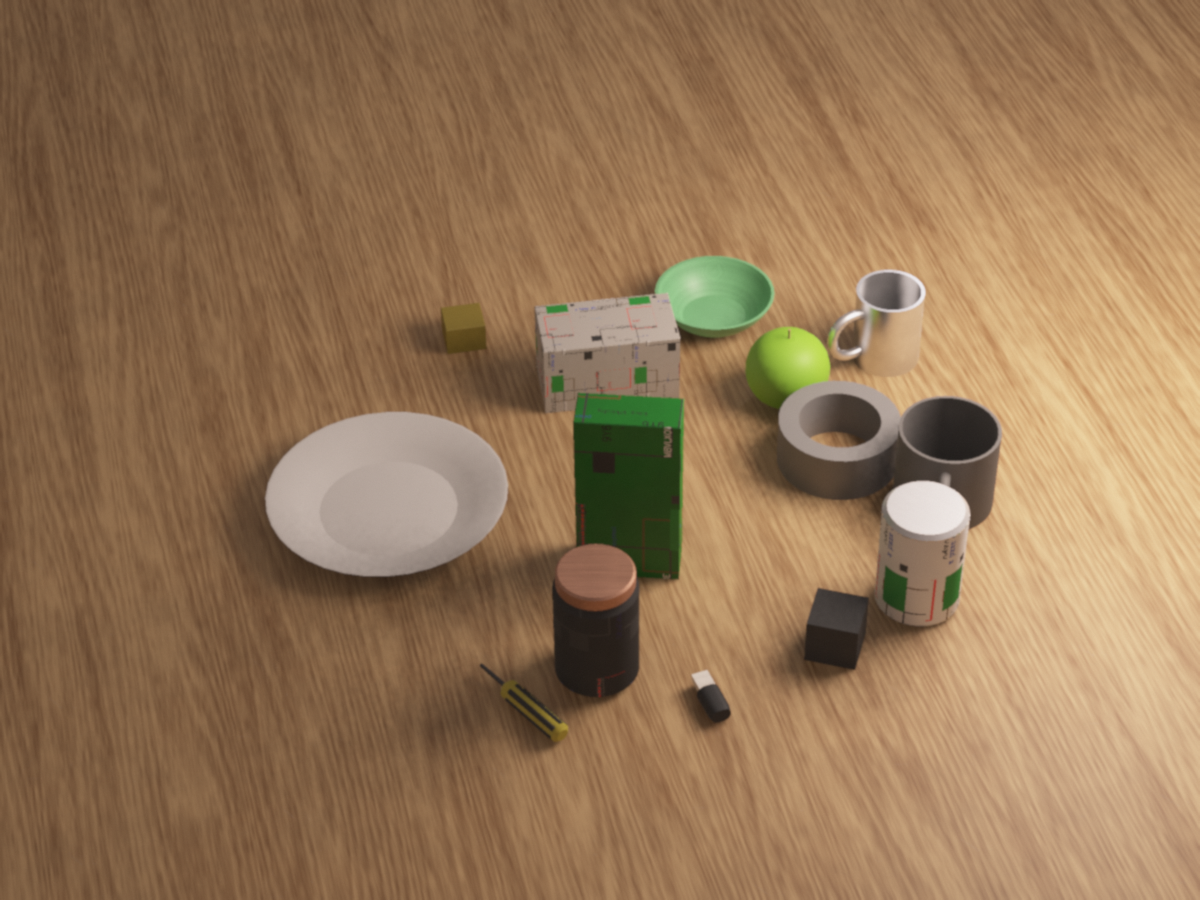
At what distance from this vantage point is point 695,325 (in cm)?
237.3

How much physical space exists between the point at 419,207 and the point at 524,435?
0.385m

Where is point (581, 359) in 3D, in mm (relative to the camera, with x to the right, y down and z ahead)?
(-17, -85, 2290)

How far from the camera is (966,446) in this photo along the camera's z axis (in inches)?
88.16

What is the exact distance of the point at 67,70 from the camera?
2.786 meters

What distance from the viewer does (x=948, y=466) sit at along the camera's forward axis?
2.146 meters

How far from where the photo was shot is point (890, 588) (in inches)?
82.44

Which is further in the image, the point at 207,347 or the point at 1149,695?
the point at 207,347

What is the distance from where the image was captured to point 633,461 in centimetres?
206.9

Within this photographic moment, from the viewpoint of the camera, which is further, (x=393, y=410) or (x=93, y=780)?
(x=393, y=410)

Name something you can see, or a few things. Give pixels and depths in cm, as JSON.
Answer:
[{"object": "screwdriver", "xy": [531, 708], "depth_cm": 202.4}, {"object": "plate", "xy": [386, 494], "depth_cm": 224.1}]

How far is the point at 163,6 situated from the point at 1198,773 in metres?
1.562

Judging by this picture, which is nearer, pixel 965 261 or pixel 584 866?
pixel 584 866

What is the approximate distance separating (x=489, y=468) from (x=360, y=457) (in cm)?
12.6

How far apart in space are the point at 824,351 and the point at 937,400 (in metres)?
0.141

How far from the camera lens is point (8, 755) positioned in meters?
2.016

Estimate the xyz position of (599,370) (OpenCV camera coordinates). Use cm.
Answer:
(0.0, -7.5, 230.2)

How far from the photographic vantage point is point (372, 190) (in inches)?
102.51
